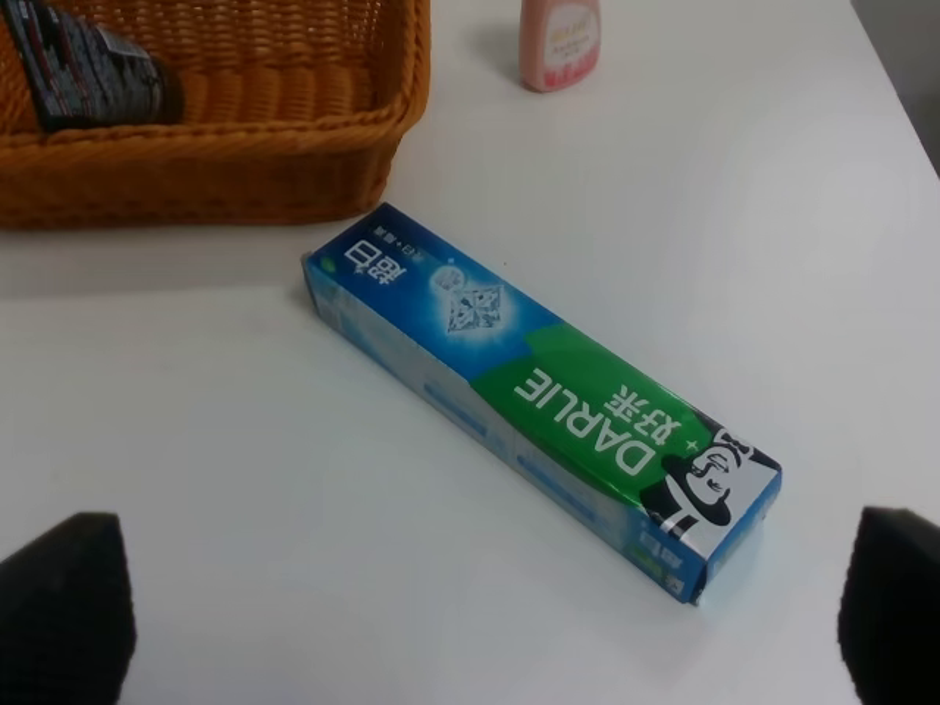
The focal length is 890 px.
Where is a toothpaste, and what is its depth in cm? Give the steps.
Pixel: (541, 400)
Endpoints: (342, 232), (740, 541)
Span in the image = √((740 - 342)² + (541 - 232)²) = 504 px
Actual span ≈ 23.6 cm
Distance = focal length × actual span / span in the image = 890 × 23.6 / 504 = 41.7 cm
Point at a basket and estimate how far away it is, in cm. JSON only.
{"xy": [222, 162], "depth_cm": 44.3}
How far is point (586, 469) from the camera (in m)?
0.36
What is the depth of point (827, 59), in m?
0.58
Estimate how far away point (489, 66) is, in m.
0.59
